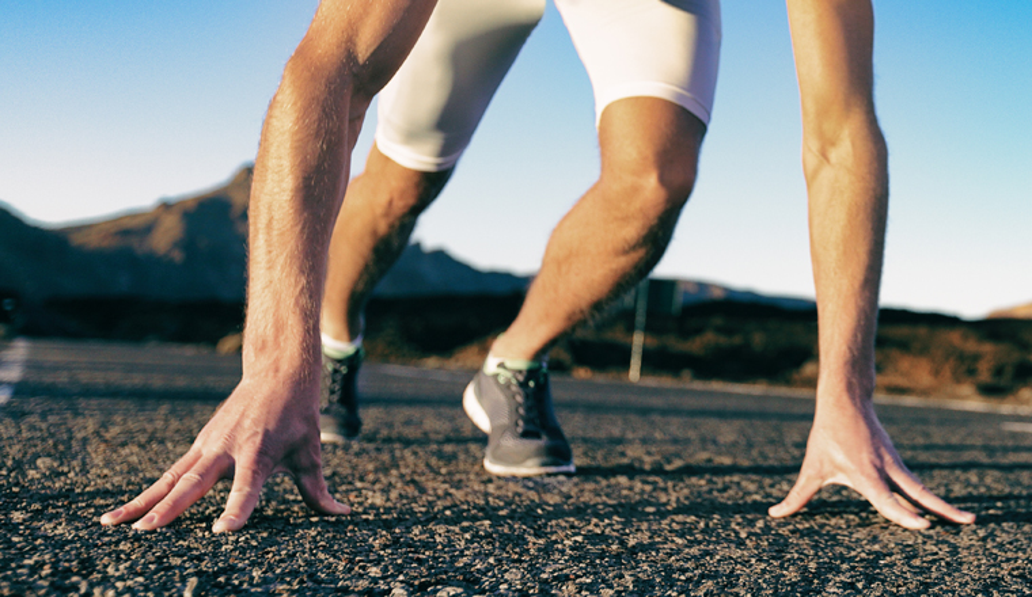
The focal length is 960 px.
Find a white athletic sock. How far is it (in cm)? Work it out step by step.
Position in the image: (512, 364)
Opposite edges: (484, 364), (546, 364)
Apparent size = 546 − 484 = 62 px
Physical size ≈ 7.6 cm
Depth = focal length × physical size / apparent size = 960 × 7.6 / 62 = 117.7 cm
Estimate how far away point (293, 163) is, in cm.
79.1
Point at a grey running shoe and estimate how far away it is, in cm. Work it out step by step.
Position in the image: (518, 422)
Opposite edges: (482, 369), (550, 474)
Apparent size = √((550 − 482)² + (474 − 369)²) = 125 px
Physical size ≈ 14.4 cm
Depth = focal length × physical size / apparent size = 960 × 14.4 / 125 = 110.6 cm
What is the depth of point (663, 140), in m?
1.077
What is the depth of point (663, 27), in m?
1.106
